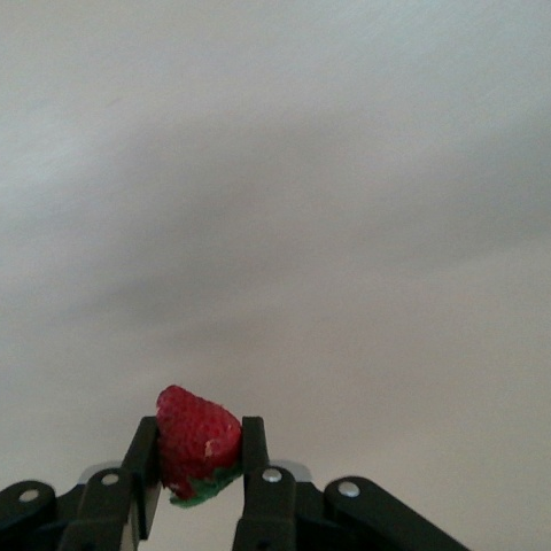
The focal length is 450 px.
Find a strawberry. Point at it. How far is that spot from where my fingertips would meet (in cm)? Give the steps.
Where the fingertips would meet: pixel (202, 439), depth ≈ 16.4 cm
Strawberry: pixel (199, 442), depth ≈ 13.9 cm
Ahead = object depth - fingertip depth = 13.9 - 16.4 = -2.5 cm
Right of the fingertips ≈ 0.1 cm
Down from the fingertips ≈ -0.8 cm
Distance = sqrt(ahead^2 + right^2 + down^2) = sqrt((-2.5)^2 + 0.1^2 + (-0.8)^2) = 2.6 cm
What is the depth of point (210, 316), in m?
0.30
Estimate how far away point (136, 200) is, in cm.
27.7
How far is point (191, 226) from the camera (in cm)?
27.9
